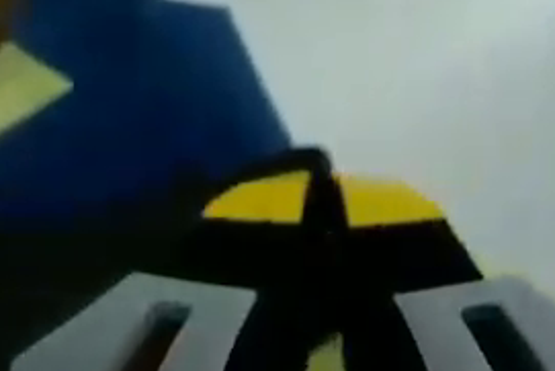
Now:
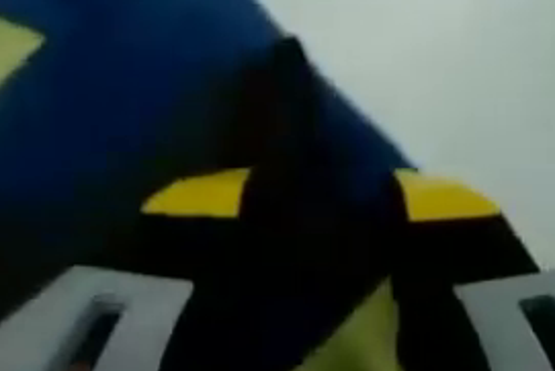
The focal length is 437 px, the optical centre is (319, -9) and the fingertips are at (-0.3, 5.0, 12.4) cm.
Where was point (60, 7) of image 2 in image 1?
[88, 57]
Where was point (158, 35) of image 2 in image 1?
[173, 105]
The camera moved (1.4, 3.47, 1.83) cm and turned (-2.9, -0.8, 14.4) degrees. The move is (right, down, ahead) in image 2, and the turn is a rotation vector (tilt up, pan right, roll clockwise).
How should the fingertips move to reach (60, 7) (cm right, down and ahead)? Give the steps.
Match in image 1: (88, 57)
Lens distortion: too large to triangulate
Depth by eye ≈ 14.1 cm
Right of the camera ≈ -9.6 cm
Down from the camera ≈ 0.6 cm
From the fingertips = (right, down, depth) − fingertips = (-9.6, 0.6, 14.1) − (-0.3, 5.0, 12.4) = (-9.3, -4.4, 1.7) cm
Would closing now pinch that exact spot? no
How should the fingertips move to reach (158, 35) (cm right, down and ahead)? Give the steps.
Match in image 1: (173, 105)
Lens distortion: too large to triangulate
Depth by eye ≈ 15.1 cm
Right of the camera ≈ -5.9 cm
Down from the camera ≈ 1.6 cm
From the fingertips = (right, down, depth) − fingertips = (-5.9, 1.6, 15.1) − (-0.3, 5.0, 12.4) = (-5.6, -3.4, 2.7) cm
Would closing now pinch that exact spot? no
